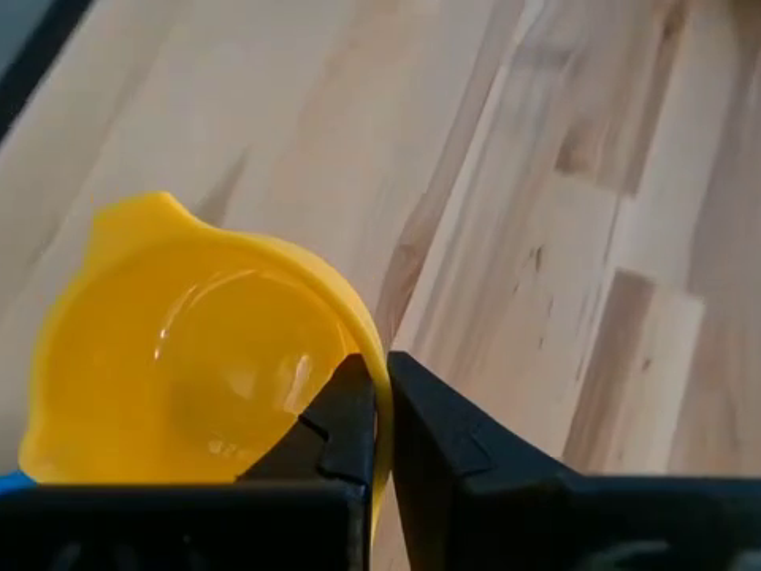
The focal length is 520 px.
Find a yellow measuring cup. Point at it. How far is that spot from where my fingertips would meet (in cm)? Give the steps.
Where the fingertips would meet: at (381, 375), depth ~ 10.9 cm
Yellow measuring cup: at (206, 324), depth ~ 12.6 cm
Ahead = object depth - fingertip depth = 12.6 - 10.9 = 1.7 cm
Right of the fingertips ~ -4.1 cm
Down from the fingertips ~ -0.9 cm
Total distance = sqrt(ahead**2 + right**2 + down**2) = sqrt(1.7**2 + (-4.1)**2 + (-0.9)**2) = 4.5 cm
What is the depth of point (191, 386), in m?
0.13
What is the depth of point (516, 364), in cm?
23.9
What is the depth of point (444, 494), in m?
0.06
